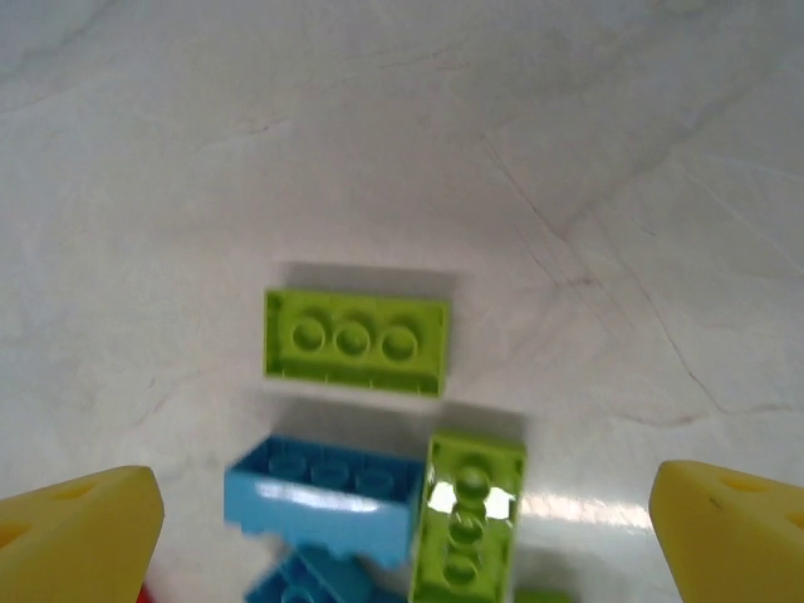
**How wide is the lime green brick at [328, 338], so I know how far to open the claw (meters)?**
approx. 0.031 meters

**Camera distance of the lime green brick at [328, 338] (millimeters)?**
approx. 171 millimeters

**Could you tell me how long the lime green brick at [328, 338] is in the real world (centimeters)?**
approx. 6.4 centimeters

